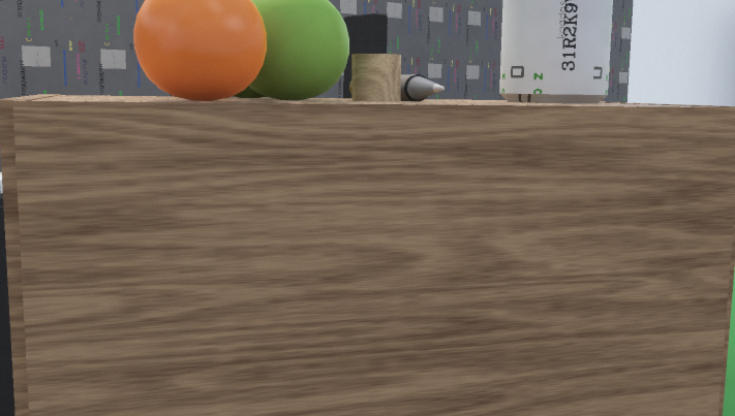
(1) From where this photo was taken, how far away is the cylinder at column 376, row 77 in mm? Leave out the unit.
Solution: 501
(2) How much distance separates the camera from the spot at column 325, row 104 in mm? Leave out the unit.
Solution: 407
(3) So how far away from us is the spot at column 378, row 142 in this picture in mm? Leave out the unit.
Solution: 418
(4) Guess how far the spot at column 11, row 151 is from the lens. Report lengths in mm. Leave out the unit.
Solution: 372
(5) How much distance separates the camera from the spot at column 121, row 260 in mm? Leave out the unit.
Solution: 389
